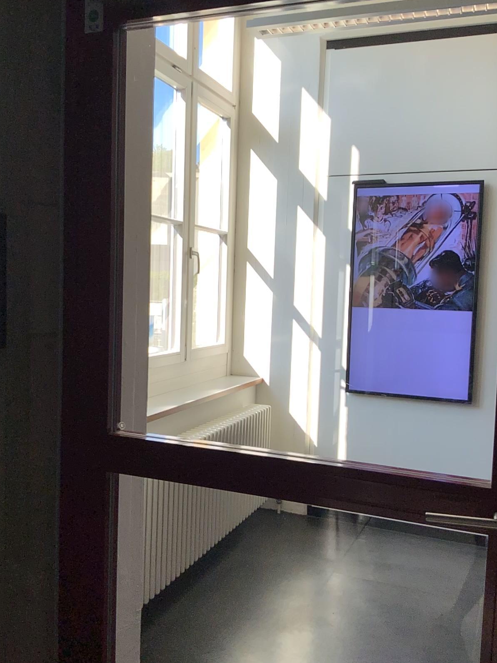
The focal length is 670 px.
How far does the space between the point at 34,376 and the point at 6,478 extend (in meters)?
0.27

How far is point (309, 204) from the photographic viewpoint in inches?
163

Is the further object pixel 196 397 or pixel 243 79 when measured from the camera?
pixel 243 79

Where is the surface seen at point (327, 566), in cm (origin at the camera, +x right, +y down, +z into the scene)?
(41, 122, 346)

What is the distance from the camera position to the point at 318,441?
417cm

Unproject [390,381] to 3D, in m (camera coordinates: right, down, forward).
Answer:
(0.84, 0.30, 3.97)

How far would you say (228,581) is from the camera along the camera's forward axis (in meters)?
3.28

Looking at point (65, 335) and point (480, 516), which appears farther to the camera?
point (65, 335)

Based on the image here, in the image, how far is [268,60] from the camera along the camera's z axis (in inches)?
163

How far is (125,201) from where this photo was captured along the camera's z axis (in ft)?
6.57

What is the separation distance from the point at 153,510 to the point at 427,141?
255cm

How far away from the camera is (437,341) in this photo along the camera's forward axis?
12.6 feet

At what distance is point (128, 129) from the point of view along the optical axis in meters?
2.05

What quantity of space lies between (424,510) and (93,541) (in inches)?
31.7

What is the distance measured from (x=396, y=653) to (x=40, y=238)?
7.13ft

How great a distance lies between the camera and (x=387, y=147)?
394 cm

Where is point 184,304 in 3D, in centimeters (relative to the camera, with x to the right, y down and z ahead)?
(-38, -16, 400)

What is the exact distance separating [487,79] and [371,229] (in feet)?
3.34

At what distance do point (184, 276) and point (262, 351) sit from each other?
704 mm

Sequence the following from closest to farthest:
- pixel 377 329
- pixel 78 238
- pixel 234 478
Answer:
pixel 234 478
pixel 78 238
pixel 377 329

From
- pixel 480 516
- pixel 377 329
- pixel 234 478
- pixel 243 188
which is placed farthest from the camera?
pixel 243 188

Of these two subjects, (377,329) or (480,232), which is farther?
(377,329)

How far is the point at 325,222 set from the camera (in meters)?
4.10
